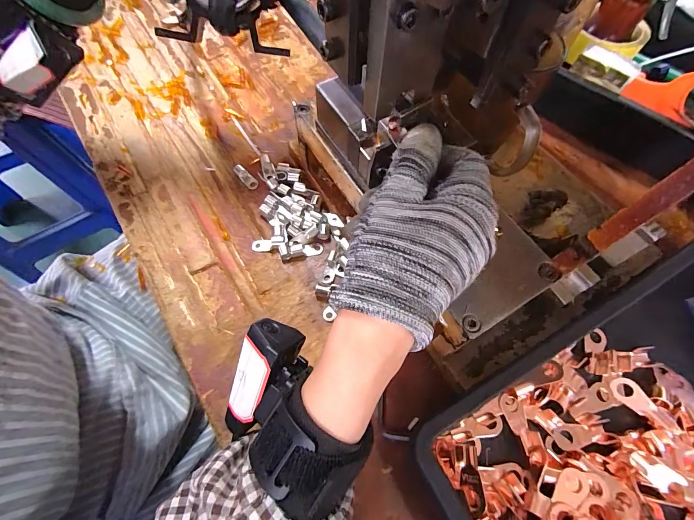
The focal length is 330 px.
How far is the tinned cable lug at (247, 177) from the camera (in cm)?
35.5
